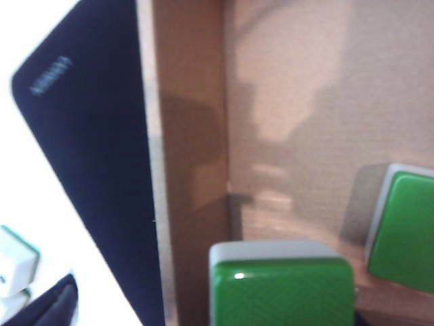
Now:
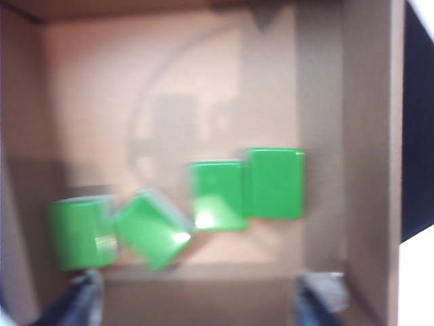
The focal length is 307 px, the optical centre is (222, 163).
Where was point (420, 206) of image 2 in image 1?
out of view
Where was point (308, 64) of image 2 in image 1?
out of view
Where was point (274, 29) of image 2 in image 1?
out of view
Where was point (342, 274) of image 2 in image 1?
out of view
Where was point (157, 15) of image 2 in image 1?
out of view
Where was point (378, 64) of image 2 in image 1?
out of view
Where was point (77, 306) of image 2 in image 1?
on the gripper
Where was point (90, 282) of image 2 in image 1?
on the gripper
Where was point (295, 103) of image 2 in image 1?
out of view
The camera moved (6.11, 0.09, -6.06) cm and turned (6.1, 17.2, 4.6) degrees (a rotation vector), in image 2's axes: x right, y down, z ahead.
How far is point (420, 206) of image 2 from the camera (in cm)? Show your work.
Same point in image 1: out of view, so can't triangulate
Depth by eye ≈ 20.2 cm
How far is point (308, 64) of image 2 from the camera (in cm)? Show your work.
Same point in image 1: out of view, so can't triangulate
Depth by eye ≈ 19.0 cm
